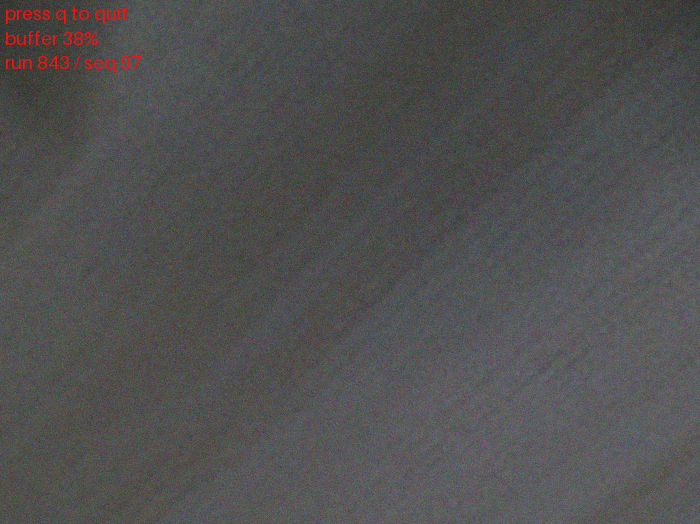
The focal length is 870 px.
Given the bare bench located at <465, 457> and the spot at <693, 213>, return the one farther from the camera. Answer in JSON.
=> {"estimate": "bare bench located at <465, 457>"}
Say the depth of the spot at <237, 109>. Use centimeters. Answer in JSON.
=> {"estimate_cm": 10.7}
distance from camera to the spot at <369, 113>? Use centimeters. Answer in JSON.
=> {"estimate_cm": 10.5}
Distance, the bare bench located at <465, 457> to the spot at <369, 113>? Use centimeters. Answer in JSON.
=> {"estimate_cm": 5.3}
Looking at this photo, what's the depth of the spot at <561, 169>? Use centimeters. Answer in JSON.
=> {"estimate_cm": 10.5}
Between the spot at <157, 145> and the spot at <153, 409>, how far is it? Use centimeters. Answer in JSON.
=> {"estimate_cm": 4.0}
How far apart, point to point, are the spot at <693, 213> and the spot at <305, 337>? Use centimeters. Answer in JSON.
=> {"estimate_cm": 5.4}
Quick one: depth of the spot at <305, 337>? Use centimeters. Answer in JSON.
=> {"estimate_cm": 12.0}
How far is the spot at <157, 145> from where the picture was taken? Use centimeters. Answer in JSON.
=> {"estimate_cm": 11.1}
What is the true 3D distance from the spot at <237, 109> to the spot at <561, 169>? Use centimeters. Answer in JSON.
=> {"estimate_cm": 4.0}
